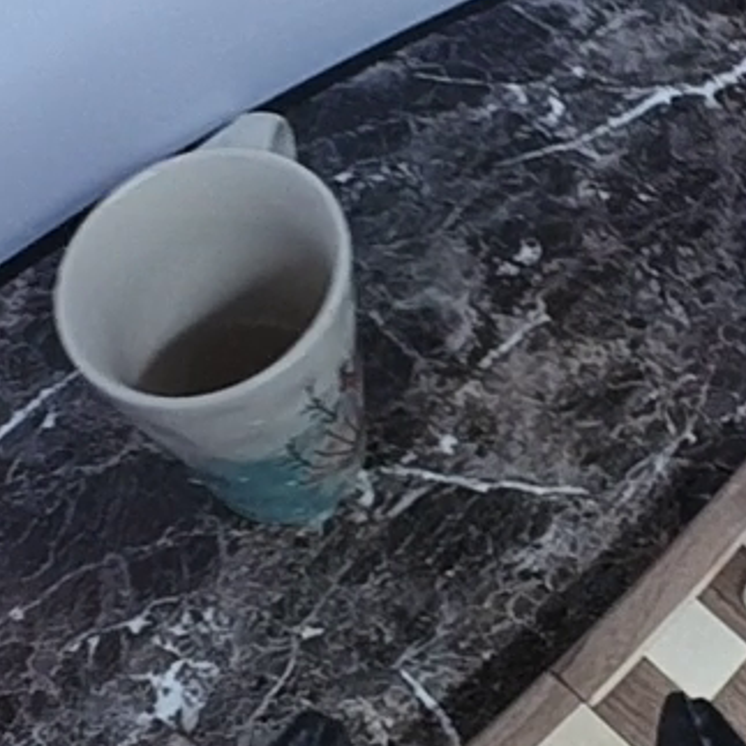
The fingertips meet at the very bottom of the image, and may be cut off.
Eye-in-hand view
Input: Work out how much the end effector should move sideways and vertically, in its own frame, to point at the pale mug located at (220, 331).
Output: left by 10.9 centimetres, down by 3.8 centimetres
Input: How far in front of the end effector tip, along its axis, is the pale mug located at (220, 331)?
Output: ~20.9 centimetres
